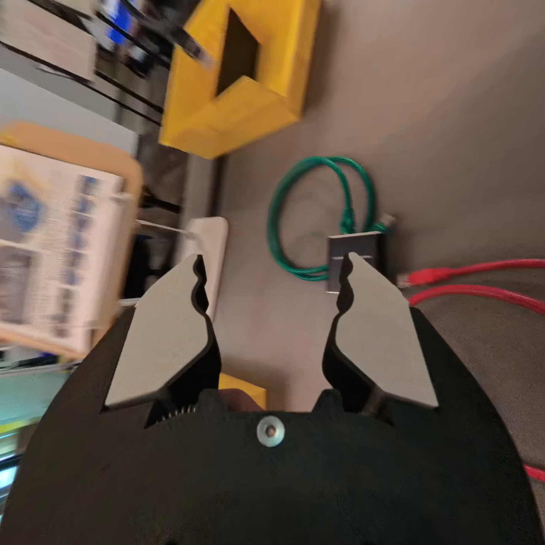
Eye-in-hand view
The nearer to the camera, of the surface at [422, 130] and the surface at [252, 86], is the surface at [422, 130].
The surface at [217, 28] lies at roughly 414 mm from the camera.
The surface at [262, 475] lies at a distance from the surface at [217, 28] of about 615 mm.
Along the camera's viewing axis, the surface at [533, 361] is 154 mm out.
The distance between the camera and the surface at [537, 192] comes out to 162 mm.
